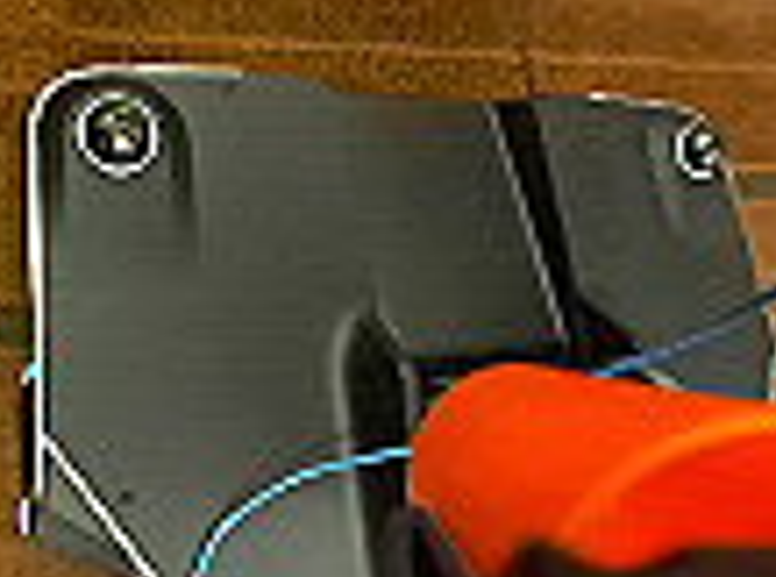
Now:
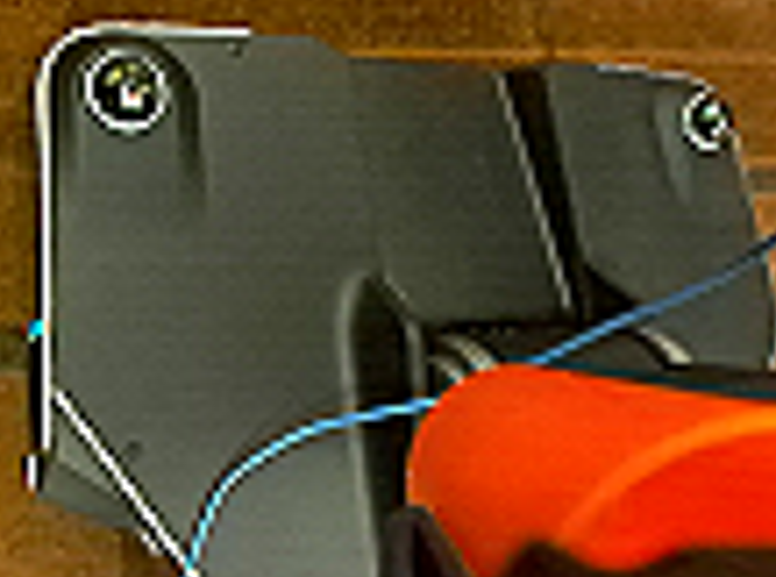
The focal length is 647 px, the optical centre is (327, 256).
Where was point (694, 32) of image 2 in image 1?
[686, 39]
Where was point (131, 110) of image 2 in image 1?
moved
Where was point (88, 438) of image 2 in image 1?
moved
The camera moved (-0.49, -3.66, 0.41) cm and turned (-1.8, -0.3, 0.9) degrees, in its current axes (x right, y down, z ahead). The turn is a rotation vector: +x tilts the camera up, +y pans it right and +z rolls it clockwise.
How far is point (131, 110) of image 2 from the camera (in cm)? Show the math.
Same point in image 1: it moved, so can't triangulate
Depth by eye ≈ 42.7 cm
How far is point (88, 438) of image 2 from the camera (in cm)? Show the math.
Same point in image 1: it moved, so can't triangulate
Depth by eye ≈ 37.2 cm
